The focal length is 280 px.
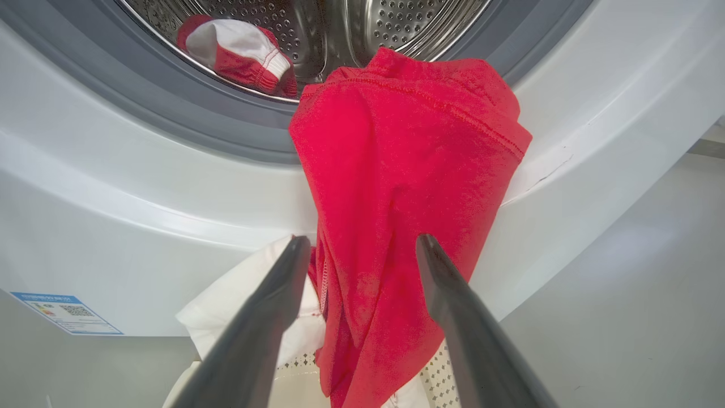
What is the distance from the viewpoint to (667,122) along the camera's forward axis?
0.550 ft

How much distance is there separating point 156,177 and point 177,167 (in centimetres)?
2.0

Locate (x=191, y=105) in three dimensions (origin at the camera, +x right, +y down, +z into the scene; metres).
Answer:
(-0.111, -0.074, 0.174)

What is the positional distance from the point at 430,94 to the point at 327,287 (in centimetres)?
14.4

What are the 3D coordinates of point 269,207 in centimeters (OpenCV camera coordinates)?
(-7.6, -1.0, 22.3)

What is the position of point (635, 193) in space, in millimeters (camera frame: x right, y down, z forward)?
(223, -22, 218)

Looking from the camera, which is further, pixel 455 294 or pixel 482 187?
pixel 482 187

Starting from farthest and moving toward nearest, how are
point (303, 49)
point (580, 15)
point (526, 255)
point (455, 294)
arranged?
point (303, 49) > point (526, 255) > point (580, 15) > point (455, 294)

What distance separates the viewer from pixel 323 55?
46.8 centimetres

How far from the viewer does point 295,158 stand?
19.3 centimetres

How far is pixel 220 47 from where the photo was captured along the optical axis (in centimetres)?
20.0

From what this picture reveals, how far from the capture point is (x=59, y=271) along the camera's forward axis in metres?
0.237

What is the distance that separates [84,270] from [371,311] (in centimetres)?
26.0

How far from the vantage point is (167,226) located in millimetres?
214

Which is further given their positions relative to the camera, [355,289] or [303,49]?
[303,49]

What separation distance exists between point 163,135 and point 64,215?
10.3cm

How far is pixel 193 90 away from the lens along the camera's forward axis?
0.190 m

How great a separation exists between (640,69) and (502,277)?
0.215 metres

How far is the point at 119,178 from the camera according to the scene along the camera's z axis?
19.0cm

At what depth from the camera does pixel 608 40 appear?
0.148m

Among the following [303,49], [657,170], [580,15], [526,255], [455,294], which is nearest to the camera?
[455,294]
